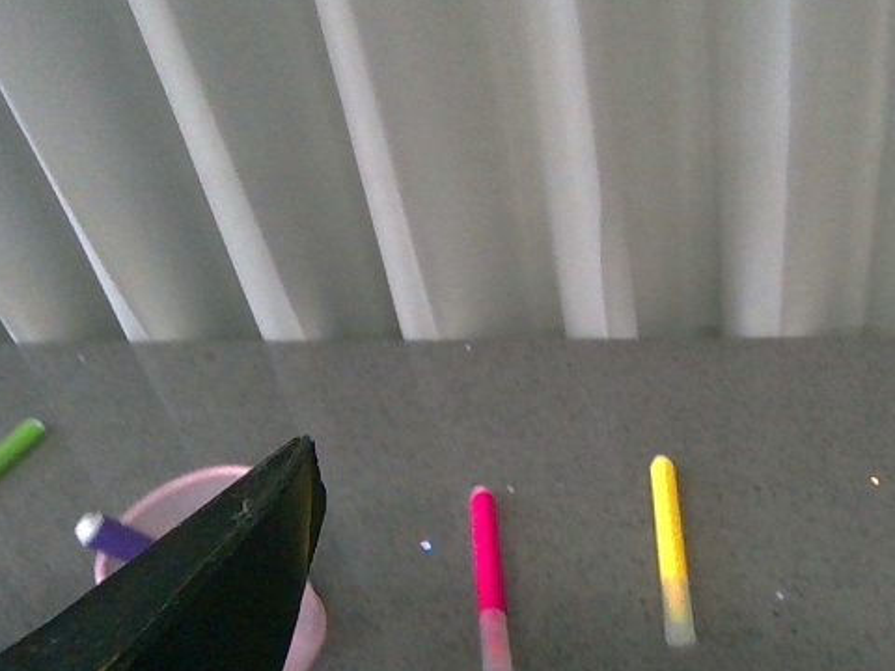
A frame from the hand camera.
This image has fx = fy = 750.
the pink pen at pixel (483, 509) horizontal offset from tool tip: left: 2.1 inches
the purple pen at pixel (101, 534) distance from fingertips: 13.3 inches
fingertips to the cup at pixel (176, 500): 15.5 inches
